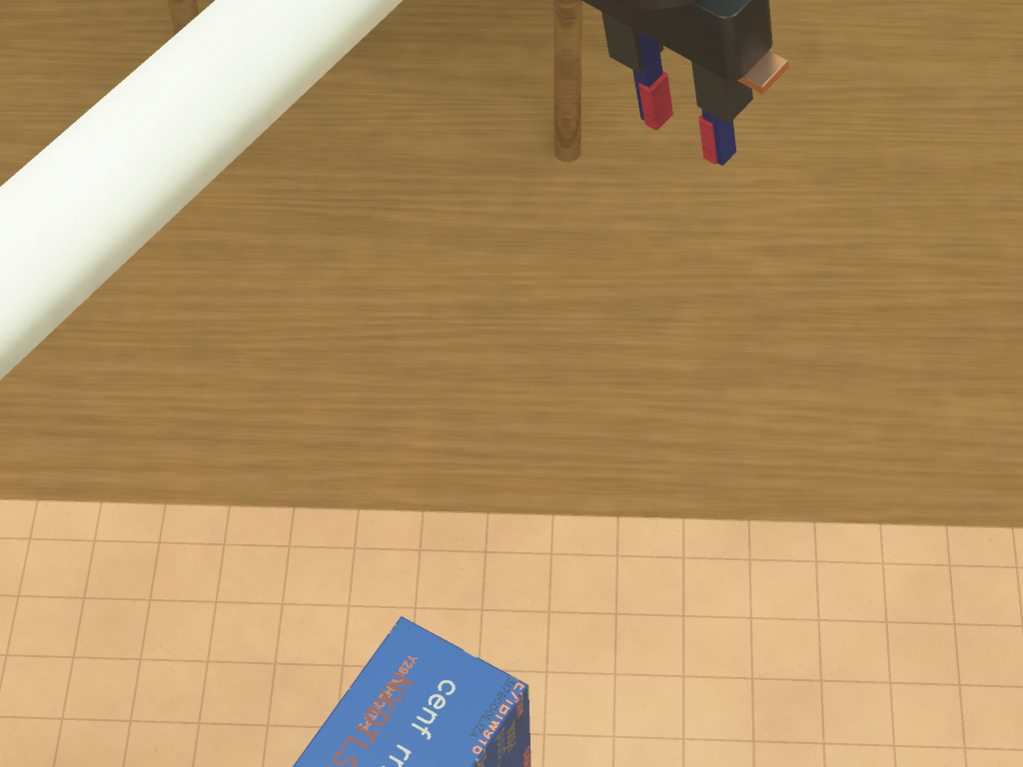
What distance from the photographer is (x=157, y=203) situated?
66.4cm

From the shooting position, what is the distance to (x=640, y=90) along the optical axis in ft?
3.499

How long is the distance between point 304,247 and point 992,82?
748 mm

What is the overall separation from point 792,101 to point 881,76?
103 mm

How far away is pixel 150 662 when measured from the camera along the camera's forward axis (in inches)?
39.77

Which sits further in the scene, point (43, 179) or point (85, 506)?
point (85, 506)

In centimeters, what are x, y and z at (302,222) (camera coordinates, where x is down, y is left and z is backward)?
(-16.4, 21.3, -218.1)

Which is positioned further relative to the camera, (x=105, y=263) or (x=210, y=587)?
(x=210, y=587)

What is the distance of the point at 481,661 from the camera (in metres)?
0.774

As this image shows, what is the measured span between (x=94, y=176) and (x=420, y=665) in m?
0.226

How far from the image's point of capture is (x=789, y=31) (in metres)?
2.319

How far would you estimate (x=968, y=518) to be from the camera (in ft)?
6.444

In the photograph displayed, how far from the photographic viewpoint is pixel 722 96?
100.9 cm

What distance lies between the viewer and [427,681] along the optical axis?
77.0 cm

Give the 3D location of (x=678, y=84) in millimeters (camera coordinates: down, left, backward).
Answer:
(-318, -178, -2278)

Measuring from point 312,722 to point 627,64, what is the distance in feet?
1.154

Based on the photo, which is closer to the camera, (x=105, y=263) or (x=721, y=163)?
(x=105, y=263)

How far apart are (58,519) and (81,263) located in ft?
1.433

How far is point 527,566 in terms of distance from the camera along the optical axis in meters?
1.036

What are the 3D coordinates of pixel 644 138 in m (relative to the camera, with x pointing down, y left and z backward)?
(-0.256, -0.139, -2.236)

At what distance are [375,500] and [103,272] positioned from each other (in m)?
1.342
